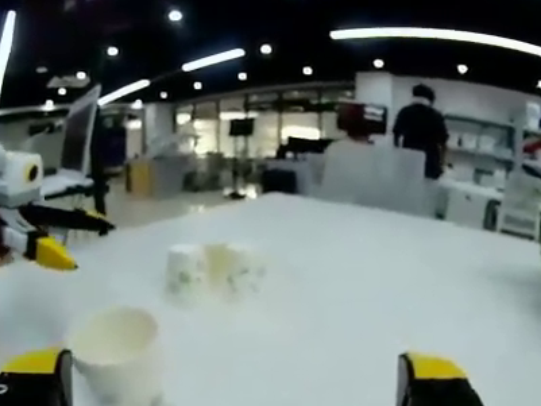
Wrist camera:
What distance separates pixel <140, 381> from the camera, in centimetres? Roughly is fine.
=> 15 cm
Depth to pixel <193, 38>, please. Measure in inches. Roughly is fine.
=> 154 in
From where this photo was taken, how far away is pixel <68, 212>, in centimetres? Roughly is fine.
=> 32 cm
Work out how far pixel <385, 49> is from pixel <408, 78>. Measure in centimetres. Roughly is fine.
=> 76 cm
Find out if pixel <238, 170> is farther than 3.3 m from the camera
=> yes
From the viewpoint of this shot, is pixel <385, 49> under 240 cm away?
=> no
